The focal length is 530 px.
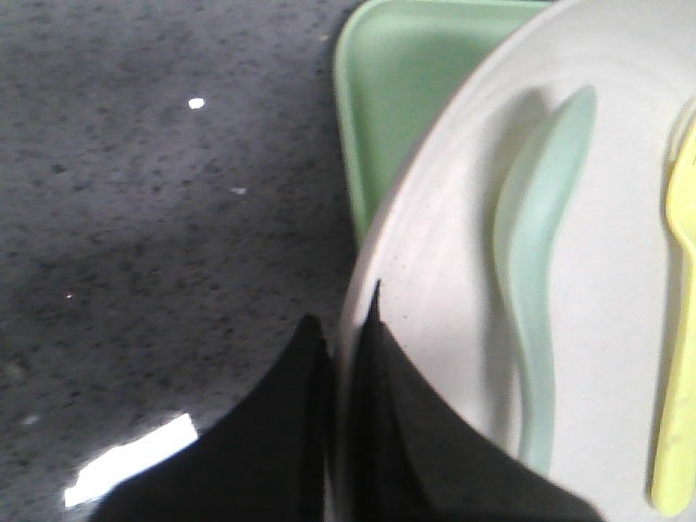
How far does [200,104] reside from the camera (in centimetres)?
21.1

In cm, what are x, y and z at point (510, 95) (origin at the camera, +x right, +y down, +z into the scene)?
(4.6, -4.0, 15.2)

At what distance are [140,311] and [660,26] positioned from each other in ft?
0.64

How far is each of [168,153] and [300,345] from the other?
0.417 feet

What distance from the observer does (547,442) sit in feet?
0.58

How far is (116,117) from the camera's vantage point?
0.20 metres

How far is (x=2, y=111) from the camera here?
181mm

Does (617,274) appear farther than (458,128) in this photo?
Yes

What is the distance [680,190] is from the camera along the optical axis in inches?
7.38

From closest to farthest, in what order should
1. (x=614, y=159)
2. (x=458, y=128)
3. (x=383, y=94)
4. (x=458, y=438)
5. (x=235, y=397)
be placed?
(x=458, y=438) < (x=458, y=128) < (x=614, y=159) < (x=235, y=397) < (x=383, y=94)

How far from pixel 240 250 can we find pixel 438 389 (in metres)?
0.10

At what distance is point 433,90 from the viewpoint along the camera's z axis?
0.26 meters

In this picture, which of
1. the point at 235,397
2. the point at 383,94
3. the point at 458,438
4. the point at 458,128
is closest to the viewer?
the point at 458,438

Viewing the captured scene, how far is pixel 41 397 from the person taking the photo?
17.6 centimetres

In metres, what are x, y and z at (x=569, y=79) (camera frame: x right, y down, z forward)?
(0.066, -0.047, 0.162)

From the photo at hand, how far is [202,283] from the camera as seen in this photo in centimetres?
20.3

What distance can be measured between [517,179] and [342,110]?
9.4 centimetres

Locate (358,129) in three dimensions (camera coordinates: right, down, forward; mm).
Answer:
(4, -48, 238)

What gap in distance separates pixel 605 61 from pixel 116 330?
0.602 ft

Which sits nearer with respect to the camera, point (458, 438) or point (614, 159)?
point (458, 438)

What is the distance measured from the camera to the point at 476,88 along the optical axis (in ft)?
0.46

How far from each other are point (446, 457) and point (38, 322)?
16.0cm

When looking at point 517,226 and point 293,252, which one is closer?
point 517,226
